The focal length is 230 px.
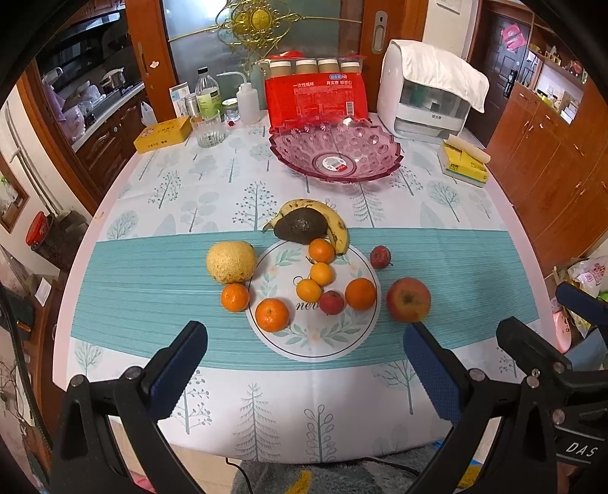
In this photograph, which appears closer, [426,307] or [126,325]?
[426,307]

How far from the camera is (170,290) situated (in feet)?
1.118

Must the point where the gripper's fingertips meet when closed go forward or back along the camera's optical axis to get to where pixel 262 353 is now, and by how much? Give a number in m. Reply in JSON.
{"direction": "forward", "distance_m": 0.167}

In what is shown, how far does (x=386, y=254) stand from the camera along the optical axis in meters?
0.341

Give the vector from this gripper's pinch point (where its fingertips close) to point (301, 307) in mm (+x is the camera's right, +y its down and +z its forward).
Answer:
(-2, 37, 202)

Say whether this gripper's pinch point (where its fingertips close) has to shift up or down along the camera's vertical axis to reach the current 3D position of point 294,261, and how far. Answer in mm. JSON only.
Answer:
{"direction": "up", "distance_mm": 29}

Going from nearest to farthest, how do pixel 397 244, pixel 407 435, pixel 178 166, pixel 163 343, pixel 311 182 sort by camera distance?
pixel 407 435 < pixel 163 343 < pixel 397 244 < pixel 311 182 < pixel 178 166

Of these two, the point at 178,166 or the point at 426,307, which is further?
the point at 178,166

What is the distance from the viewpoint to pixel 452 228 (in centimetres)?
40.9

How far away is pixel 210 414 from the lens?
0.814 ft

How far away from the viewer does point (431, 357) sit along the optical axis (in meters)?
0.077

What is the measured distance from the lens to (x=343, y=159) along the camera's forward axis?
500mm

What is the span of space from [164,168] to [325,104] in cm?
45.5

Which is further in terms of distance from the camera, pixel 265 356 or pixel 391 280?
pixel 391 280

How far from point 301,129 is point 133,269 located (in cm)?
46.4

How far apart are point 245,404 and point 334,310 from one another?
0.178m

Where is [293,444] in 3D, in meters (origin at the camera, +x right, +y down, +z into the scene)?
(-0.012, 0.243, 0.233)

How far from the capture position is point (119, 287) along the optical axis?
0.339 m

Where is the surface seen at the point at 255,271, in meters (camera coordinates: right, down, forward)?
(-0.073, 0.021, 0.360)

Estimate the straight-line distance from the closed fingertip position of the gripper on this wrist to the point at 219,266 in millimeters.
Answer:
194

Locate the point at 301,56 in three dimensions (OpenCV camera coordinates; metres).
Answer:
(-0.004, -0.535, 0.452)

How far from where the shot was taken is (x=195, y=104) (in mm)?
549

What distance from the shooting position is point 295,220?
0.353 meters

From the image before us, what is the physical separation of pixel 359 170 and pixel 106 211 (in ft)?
2.093

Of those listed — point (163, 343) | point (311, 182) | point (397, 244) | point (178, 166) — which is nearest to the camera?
point (163, 343)

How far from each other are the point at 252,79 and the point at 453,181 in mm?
683

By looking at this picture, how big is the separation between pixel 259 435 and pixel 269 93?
2.253 feet
